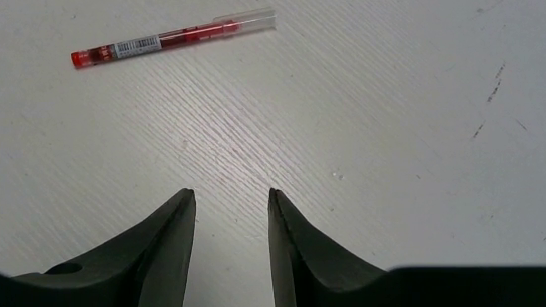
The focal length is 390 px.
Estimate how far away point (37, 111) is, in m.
0.251
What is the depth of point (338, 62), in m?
0.286
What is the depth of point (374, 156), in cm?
27.7
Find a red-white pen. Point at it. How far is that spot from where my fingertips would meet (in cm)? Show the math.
Where the fingertips would meet: pixel (231, 199), depth ≈ 14.9 cm
Red-white pen: pixel (228, 25), depth ≈ 27.3 cm
Forward = object depth - fingertip depth = 27.3 - 14.9 = 12.4 cm
Right of the fingertips ≈ -0.7 cm
Down from the fingertips ≈ -10.8 cm
Straight-line distance = √(forward² + right² + down²) = √(12.4² + (-0.7)² + (-10.8)²) = 16.5 cm
